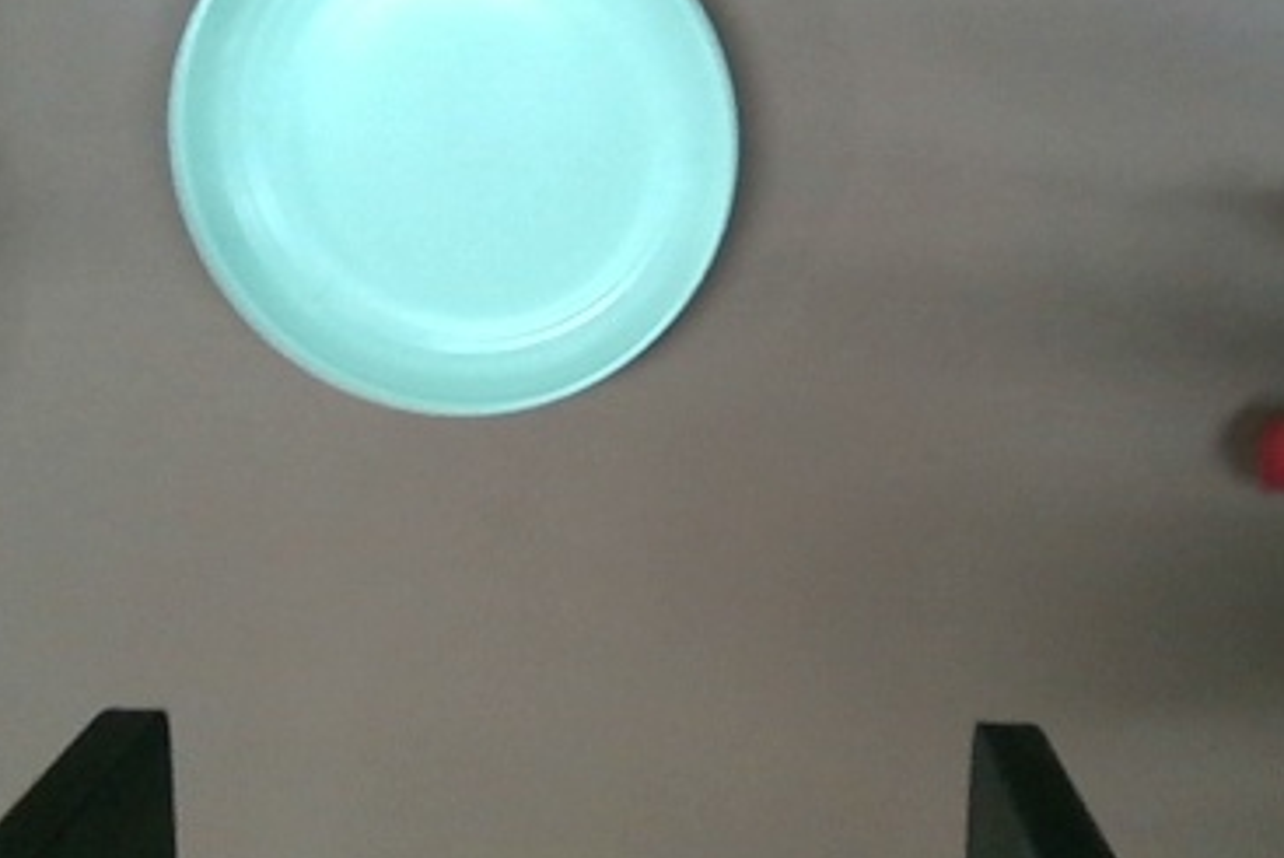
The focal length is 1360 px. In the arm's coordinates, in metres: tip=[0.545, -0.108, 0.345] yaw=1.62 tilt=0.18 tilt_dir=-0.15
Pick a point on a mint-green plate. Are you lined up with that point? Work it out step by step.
Mint-green plate: pixel (456, 127)
Where the gripper would land: (661, 209)
Gap right in the image ≈ -0.075 m
Gap up in the image ≈ 0.030 m
Image right, in the arm's axes = (cos(yaw), sin(yaw)) = (cos(1.62), sin(1.62)) = (-0.049, 0.999)
Image up, in the arm's axes = (-sin(yaw), cos(yaw)) = (-0.999, -0.049)
Move = gap right * image right + gap up * image up = -0.075 * (-0.049, 0.999) + 0.030 * (-0.999, -0.049) = (-0.026, -0.076) m
Target = tip + move = (0.545, -0.108) + (-0.026, -0.076) = (0.519, -0.184) m
Distance to move = sqrt((-0.026)^2 + (-0.076)^2) = 0.080 m
Lined up (within 0.02 m)? 0.080 >= 0.02, so no
